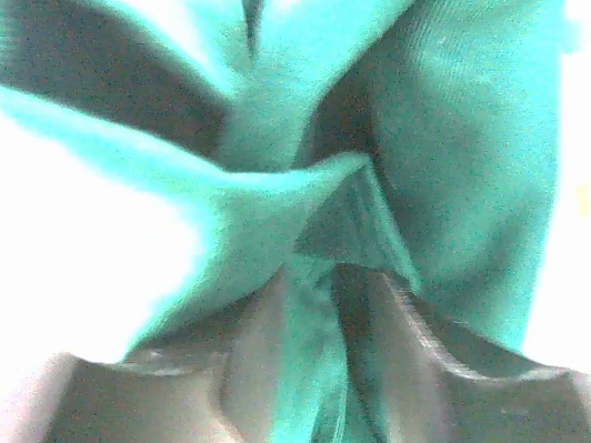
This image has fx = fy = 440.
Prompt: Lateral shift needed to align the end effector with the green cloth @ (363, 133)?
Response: 10 millimeters to the right

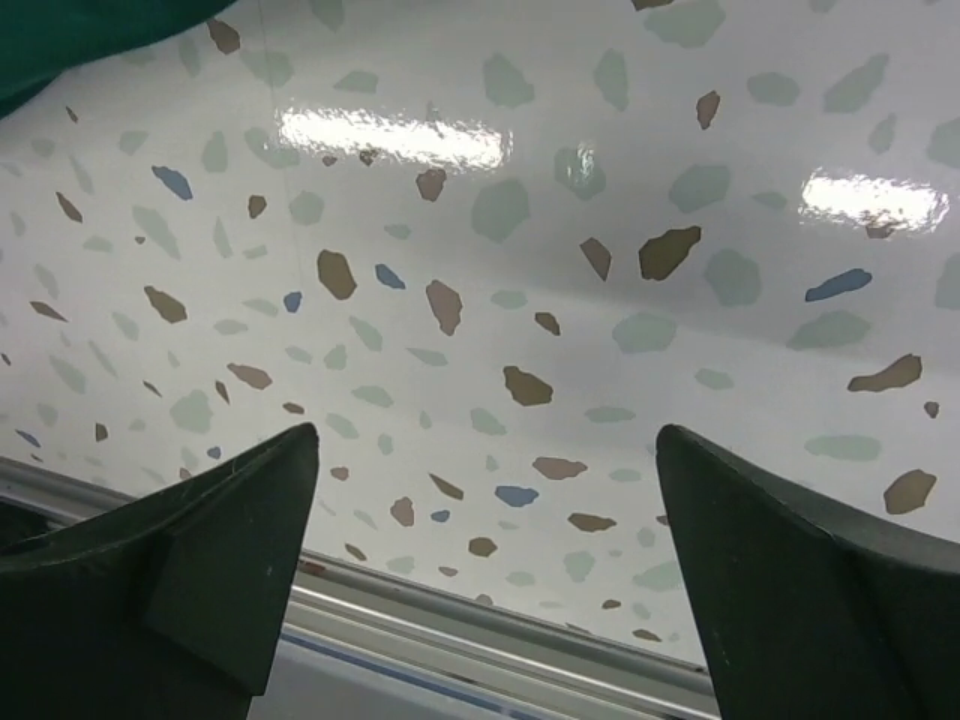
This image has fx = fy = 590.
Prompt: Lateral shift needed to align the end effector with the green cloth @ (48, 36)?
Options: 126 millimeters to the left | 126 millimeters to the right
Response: 126 millimeters to the left

